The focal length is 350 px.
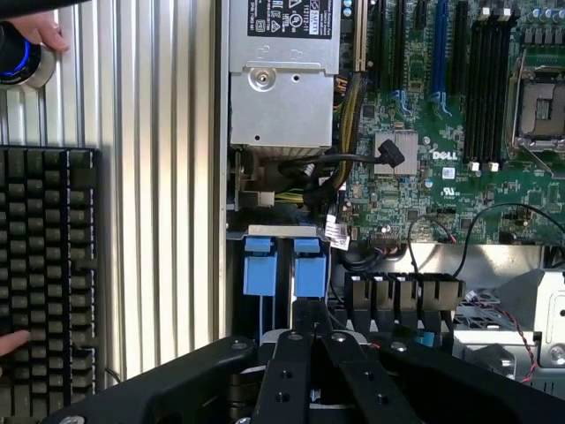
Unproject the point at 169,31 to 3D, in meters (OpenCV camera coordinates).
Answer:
(-0.121, -0.198, 0.370)

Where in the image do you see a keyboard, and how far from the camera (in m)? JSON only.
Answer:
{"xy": [43, 265], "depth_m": 0.357}

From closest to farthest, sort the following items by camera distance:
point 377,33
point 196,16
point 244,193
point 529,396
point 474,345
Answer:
1. point 529,396
2. point 244,193
3. point 474,345
4. point 377,33
5. point 196,16

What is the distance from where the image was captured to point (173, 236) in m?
0.390

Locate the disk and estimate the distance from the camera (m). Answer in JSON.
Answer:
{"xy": [262, 270], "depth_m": 0.233}

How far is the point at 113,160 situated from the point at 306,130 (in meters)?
0.261

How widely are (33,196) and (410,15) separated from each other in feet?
1.399

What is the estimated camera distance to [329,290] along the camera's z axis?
362 millimetres

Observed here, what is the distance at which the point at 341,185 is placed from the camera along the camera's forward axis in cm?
29.5

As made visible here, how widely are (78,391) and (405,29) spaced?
1.670 feet

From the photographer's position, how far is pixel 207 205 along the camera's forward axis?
386 mm

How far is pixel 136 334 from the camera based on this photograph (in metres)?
0.401

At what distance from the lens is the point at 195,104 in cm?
37.7

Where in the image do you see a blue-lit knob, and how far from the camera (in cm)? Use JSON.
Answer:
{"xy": [17, 62], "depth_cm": 34.4}

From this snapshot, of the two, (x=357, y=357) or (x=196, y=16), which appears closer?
(x=357, y=357)

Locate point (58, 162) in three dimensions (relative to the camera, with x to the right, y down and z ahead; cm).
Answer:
(-22.5, -5.4, 34.6)

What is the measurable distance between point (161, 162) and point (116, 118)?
0.067 metres

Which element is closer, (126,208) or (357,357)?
(357,357)

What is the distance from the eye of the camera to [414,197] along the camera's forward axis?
0.370 meters

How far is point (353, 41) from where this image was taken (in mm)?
346
